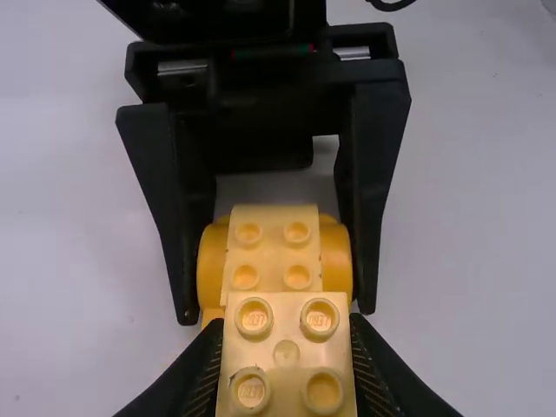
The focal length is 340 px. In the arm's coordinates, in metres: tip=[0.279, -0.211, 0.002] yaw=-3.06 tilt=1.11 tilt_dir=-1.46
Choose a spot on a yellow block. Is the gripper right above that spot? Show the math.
Yellow block: pixel (287, 382)
Spot straight below the gripper: (287, 334)
Gap right in the image ≈ 0.000 m
Gap up in the image ≈ -0.012 m
Image right, in the arm's axes = (cos(yaw), sin(yaw)) = (cos(-3.06), sin(-3.06)) = (-0.997, -0.082)
Image up, in the arm's axes = (-sin(yaw), cos(yaw)) = (0.082, -0.997)
Move = gap right × image right + gap up × image up = 0.000 × (-0.997, -0.082) + (-0.012) × (0.082, -0.997) = (-0.001, 0.012) m
New position = tip + move = (0.279, -0.211) + (-0.001, 0.012) = (0.278, -0.199) m
Length of the move = √((-0.001)² + 0.012²) = 0.012 m
Lined up (within 0.02 m)? 0.012 < 0.02, so yes
